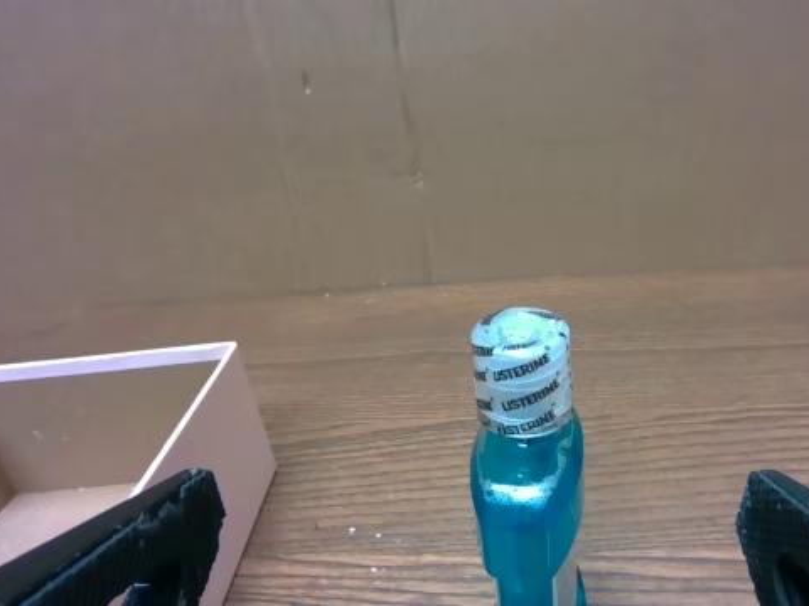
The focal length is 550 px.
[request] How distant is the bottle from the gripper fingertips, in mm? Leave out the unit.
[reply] 80
